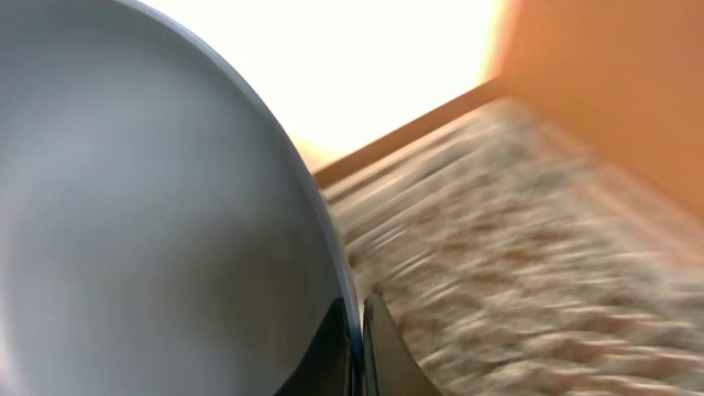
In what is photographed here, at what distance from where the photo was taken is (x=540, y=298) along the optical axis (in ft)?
1.387

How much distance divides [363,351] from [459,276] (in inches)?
16.08

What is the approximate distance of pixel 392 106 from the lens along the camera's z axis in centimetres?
59.7

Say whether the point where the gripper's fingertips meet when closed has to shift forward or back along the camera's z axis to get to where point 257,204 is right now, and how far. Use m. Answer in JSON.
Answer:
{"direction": "forward", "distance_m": 0.030}

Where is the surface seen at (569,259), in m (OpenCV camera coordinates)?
(0.277, 0.079, 0.445)

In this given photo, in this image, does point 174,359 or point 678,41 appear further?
point 678,41

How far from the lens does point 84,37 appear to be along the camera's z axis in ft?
0.385

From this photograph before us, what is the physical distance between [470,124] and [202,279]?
476 millimetres

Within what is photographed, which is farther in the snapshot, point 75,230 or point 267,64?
point 267,64

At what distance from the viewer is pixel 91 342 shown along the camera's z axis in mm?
130

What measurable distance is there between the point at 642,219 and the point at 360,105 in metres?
0.401

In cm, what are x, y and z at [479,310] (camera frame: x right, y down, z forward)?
(15.5, 13.6, 42.3)

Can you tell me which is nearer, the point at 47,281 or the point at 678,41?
the point at 47,281

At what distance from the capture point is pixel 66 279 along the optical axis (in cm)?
13.1

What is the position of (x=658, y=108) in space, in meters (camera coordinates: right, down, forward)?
(0.407, -0.115, 0.464)

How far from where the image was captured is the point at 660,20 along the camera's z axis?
1.368 feet

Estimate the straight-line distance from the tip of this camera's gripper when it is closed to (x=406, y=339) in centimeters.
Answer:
35.3

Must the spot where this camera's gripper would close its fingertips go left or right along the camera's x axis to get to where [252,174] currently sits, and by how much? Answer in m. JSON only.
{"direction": "left", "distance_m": 0.033}

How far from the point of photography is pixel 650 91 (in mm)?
462

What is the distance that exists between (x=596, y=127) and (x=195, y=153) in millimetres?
614

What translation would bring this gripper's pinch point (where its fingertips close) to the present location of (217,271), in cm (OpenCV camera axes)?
(-4.8, -0.8, 3.5)

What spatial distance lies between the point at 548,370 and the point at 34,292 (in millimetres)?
441

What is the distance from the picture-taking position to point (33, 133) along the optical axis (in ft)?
0.412

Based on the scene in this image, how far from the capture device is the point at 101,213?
13.0cm
